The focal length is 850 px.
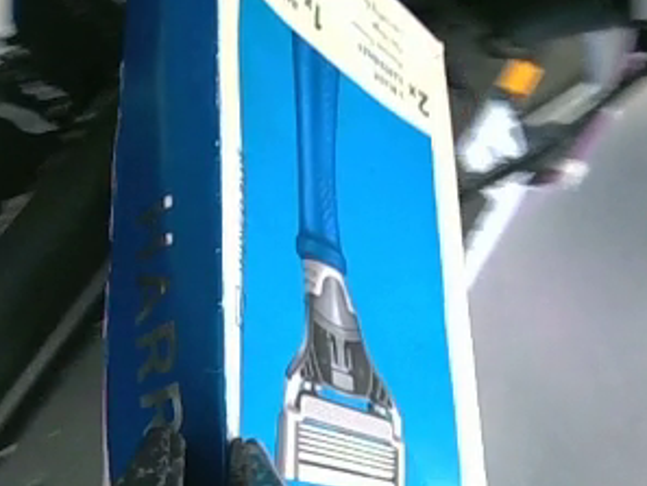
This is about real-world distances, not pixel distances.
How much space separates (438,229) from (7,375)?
134mm

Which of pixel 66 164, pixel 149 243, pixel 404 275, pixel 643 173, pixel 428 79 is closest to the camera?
pixel 149 243

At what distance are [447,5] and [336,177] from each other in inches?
6.57

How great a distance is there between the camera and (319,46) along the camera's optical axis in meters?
0.228

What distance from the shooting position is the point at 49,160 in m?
0.251

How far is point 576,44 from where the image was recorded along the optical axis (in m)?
0.430

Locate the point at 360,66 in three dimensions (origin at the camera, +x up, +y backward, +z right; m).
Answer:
(0.048, -0.244, 0.009)

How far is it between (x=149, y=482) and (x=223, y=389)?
0.036 meters

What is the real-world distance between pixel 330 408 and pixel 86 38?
0.143 metres

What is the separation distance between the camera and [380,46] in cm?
25.8

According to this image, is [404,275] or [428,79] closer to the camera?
[404,275]

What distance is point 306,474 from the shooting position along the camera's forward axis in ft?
0.564

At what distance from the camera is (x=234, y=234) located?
16.5 centimetres

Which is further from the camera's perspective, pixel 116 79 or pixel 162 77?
pixel 116 79

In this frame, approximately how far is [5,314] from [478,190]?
0.217 m

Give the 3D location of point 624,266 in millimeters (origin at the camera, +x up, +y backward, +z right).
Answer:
(-14, -474, 159)

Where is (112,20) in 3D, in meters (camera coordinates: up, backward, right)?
(0.068, -0.265, -0.066)

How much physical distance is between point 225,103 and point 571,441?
33.3cm

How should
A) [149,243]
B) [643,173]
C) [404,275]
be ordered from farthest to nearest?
1. [643,173]
2. [404,275]
3. [149,243]

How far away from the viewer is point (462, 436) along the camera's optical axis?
0.743ft

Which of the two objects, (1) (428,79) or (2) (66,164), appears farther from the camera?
(1) (428,79)

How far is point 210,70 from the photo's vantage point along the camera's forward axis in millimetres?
177

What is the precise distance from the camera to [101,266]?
0.868 ft
